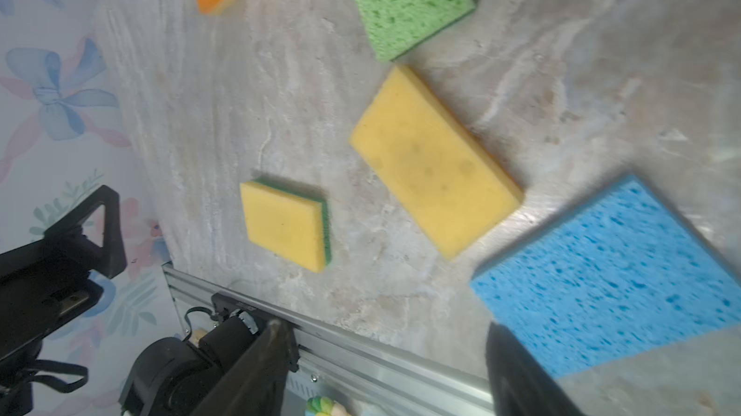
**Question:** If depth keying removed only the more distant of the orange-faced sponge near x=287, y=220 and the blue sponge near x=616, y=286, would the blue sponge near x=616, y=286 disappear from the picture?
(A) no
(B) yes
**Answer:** (A) no

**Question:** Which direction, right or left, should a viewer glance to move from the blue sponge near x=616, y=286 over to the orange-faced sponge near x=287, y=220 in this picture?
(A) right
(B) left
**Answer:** (B) left

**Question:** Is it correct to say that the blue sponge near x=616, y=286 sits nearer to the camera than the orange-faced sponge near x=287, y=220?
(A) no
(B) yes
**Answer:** (B) yes

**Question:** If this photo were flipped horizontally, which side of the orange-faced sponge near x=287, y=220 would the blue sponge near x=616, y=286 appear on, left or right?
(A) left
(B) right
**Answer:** (A) left

